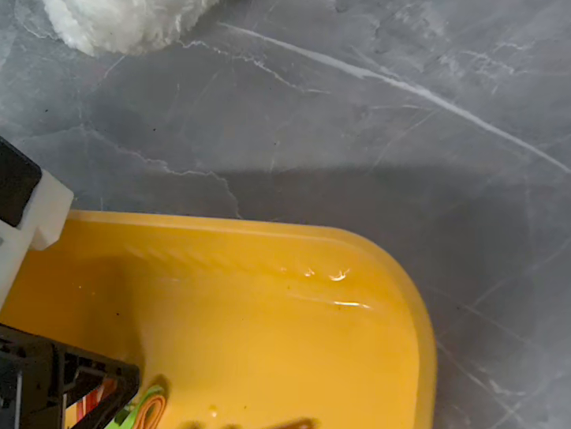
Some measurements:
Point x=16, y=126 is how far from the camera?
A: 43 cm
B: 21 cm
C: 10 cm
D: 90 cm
A

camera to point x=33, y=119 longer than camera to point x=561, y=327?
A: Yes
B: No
A

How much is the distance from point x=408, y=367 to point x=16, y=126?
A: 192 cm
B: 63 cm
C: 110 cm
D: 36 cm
D

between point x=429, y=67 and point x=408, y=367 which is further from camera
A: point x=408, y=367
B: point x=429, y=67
B

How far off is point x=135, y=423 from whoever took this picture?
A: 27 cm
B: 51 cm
A

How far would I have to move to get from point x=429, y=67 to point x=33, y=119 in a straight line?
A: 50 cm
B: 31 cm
B

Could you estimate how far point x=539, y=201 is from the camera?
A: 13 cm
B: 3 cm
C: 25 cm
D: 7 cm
C

